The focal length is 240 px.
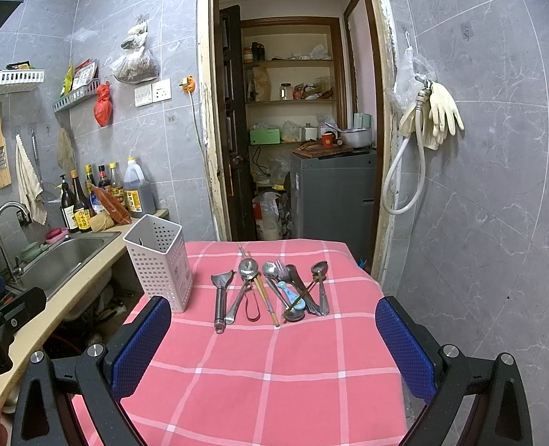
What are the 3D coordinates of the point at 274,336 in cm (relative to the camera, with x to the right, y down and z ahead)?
(0.0, 18.0, 35.7)

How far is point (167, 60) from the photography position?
72.7 centimetres

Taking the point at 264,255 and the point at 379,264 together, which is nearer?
the point at 264,255

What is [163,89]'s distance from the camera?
77.0 centimetres

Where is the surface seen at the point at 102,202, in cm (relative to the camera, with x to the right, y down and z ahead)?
(-65.3, -8.2, 74.9)

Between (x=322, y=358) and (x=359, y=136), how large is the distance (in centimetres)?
129.7

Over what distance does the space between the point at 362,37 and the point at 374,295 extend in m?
1.689

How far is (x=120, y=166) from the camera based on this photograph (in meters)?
0.902

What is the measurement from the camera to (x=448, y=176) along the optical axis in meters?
0.643

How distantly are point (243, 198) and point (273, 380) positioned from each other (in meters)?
1.556

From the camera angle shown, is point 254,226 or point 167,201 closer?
point 167,201

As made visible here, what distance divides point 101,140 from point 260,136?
131.8cm

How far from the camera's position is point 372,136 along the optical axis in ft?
4.471

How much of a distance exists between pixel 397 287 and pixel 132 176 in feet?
4.313

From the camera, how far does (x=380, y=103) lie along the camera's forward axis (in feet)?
2.767

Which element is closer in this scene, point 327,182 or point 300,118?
point 327,182

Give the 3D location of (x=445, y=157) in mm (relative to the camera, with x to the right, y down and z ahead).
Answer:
(574, -225, 645)

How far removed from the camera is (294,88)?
1921mm

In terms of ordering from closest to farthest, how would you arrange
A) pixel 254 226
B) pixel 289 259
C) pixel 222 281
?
pixel 222 281
pixel 289 259
pixel 254 226

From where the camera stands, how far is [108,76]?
737 millimetres

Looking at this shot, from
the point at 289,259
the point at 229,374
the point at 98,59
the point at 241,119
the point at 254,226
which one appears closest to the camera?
the point at 229,374

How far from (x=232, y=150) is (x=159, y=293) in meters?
1.416

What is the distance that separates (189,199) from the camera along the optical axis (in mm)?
955
